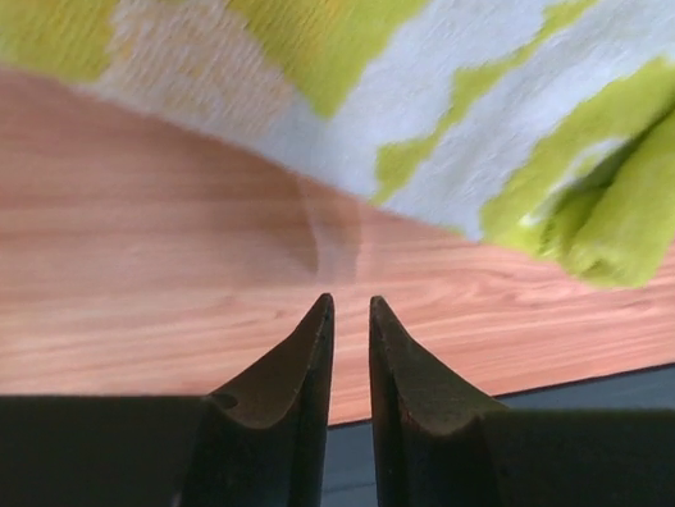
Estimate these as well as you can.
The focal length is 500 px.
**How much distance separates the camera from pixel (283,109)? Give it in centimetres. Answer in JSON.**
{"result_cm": 11.2}

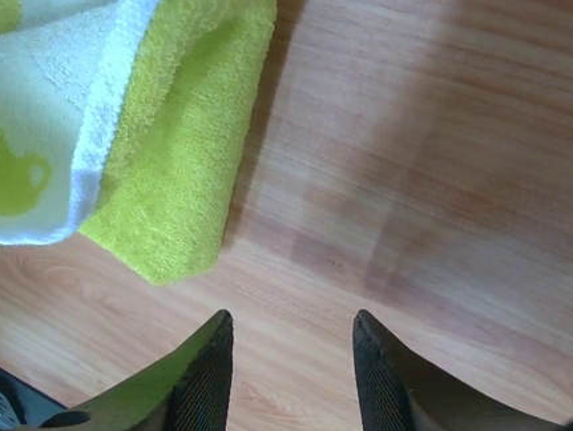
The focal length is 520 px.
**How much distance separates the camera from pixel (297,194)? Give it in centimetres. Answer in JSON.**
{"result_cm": 14.5}

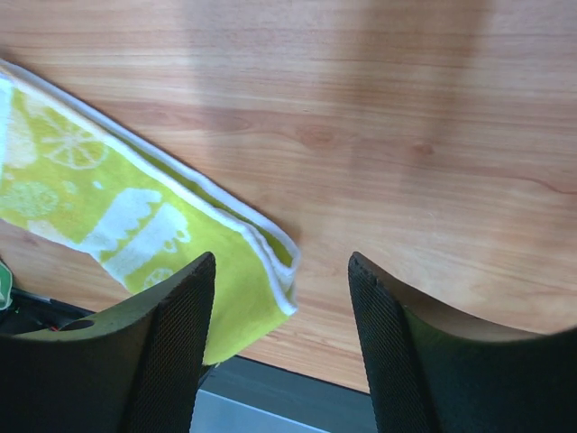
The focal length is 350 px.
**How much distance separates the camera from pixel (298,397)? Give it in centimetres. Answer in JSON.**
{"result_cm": 37.4}

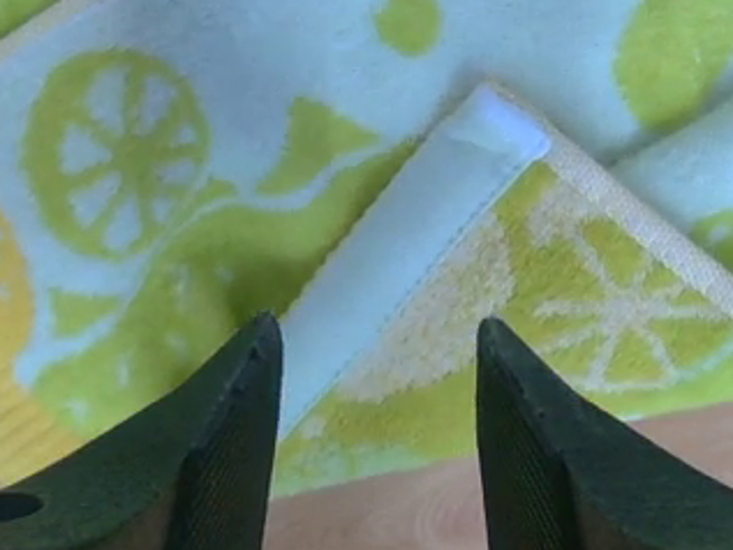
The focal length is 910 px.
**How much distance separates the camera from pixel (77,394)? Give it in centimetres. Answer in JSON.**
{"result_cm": 18.6}

